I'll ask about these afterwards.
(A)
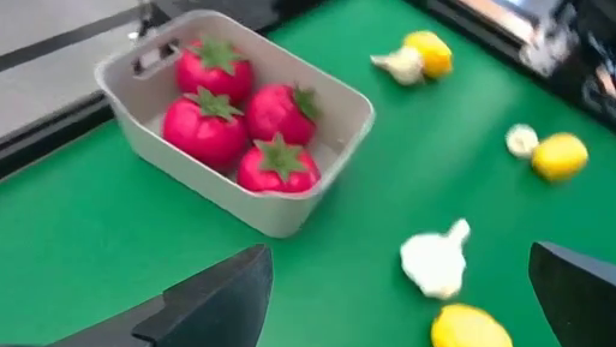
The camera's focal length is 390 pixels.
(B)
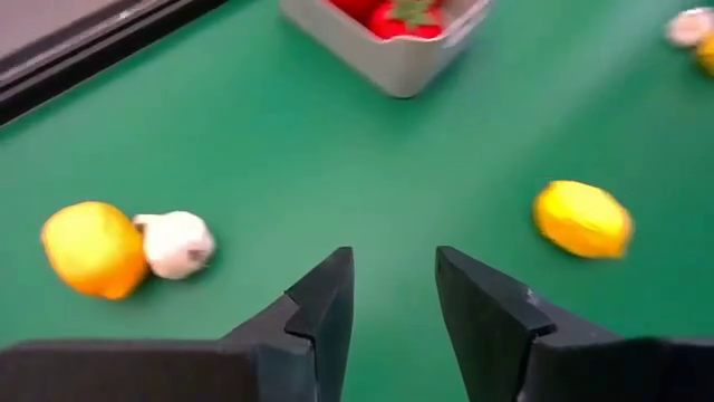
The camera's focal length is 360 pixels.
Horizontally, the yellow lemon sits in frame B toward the left.
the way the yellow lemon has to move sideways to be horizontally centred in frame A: left.
